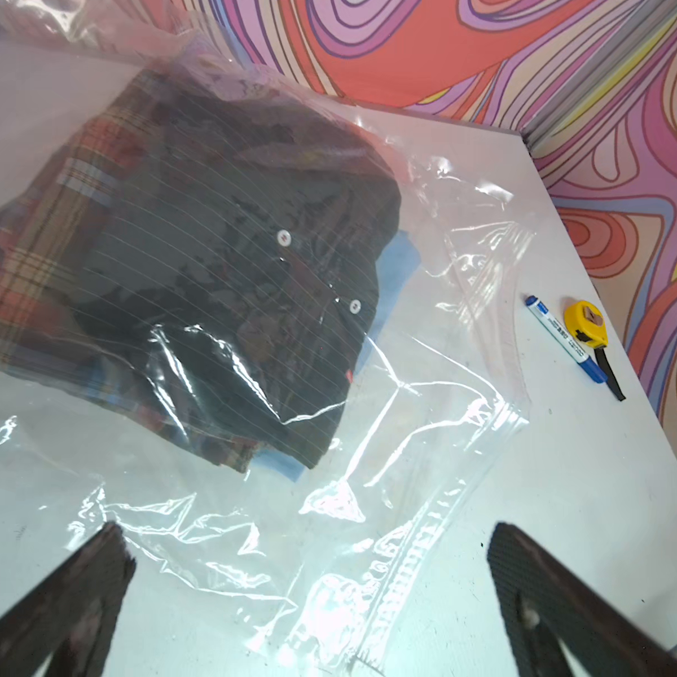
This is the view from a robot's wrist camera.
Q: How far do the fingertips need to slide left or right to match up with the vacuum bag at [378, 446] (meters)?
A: 0.072m to the right
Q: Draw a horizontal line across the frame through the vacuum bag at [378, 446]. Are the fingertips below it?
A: yes
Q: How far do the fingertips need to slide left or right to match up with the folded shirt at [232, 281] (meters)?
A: 0.050m to the left
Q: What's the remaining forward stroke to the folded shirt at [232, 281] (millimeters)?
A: 184mm
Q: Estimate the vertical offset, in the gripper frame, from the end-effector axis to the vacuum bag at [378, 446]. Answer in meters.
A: 0.172m down
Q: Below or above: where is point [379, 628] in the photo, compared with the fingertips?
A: below
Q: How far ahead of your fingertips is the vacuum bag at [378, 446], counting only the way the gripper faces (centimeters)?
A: 22.1cm
